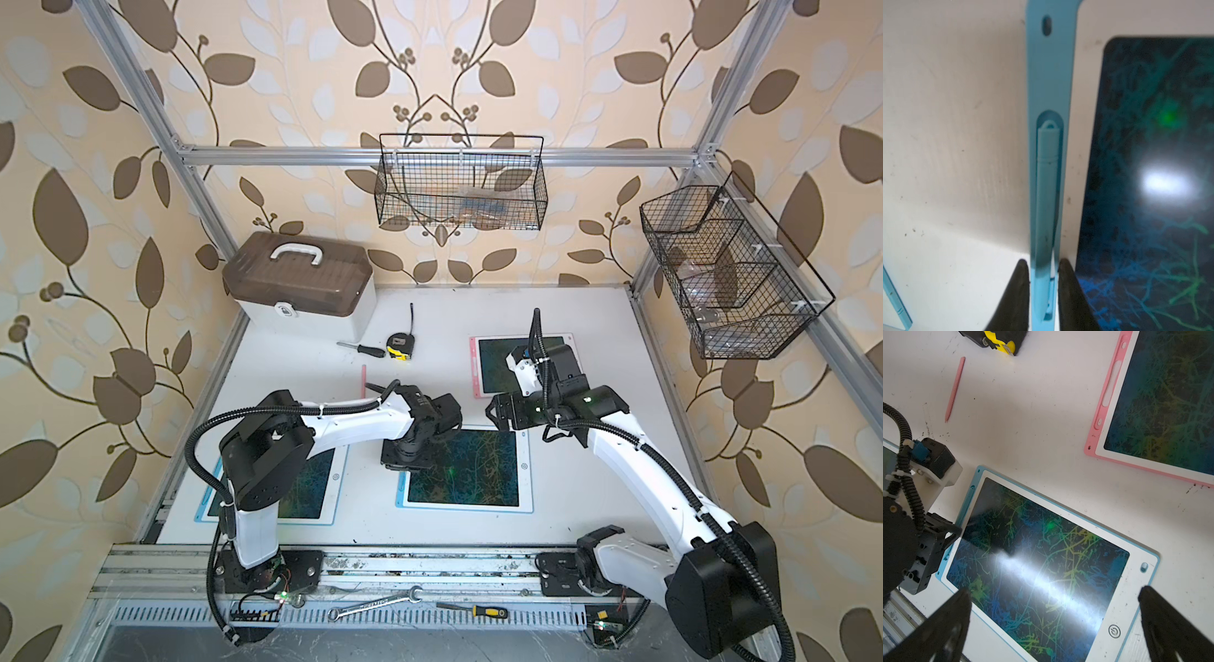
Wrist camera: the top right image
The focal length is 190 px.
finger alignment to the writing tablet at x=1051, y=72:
0 cm right; 9 cm up.
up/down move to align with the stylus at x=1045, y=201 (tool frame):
4 cm up.
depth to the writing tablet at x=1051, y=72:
6 cm.
